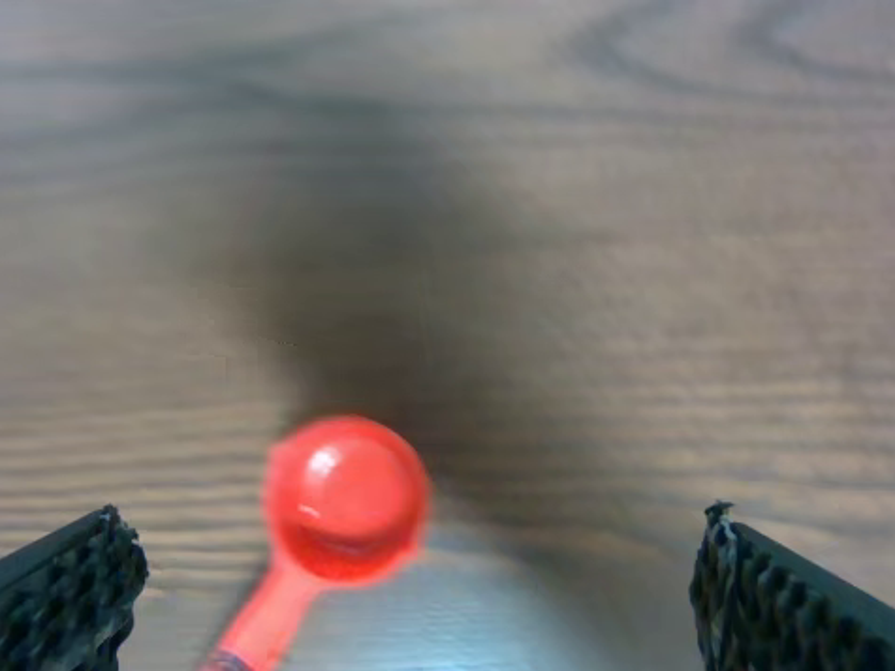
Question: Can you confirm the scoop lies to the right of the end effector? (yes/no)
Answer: No.

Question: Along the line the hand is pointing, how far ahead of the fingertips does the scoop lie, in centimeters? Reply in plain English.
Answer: Counting only the direction the gripper points, the scoop is ahead of the jaw tips by 13.2 centimeters.

